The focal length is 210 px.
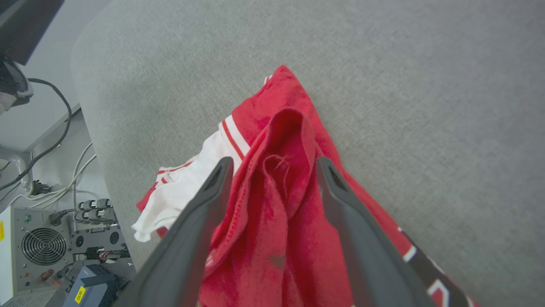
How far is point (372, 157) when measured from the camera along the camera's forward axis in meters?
0.153

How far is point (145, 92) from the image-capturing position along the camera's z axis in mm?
256

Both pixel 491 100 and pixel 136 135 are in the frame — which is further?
pixel 136 135

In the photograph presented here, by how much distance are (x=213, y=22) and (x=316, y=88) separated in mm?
175

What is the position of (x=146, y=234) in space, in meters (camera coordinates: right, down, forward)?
(-0.100, 0.067, 0.164)

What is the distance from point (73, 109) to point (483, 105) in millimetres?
1081

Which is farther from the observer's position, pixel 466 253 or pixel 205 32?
pixel 205 32

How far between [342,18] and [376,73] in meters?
0.079

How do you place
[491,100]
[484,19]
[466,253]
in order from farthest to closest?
[484,19]
[491,100]
[466,253]

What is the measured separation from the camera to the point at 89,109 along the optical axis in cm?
28.8

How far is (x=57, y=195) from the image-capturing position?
67.3 cm

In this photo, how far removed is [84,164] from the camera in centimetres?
70.2

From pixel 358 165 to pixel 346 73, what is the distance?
86 millimetres

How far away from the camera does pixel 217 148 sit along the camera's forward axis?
0.161 metres

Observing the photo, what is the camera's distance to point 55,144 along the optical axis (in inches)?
31.13

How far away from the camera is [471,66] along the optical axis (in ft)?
0.530

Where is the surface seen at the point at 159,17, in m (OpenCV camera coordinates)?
(-0.169, -0.200, 0.309)
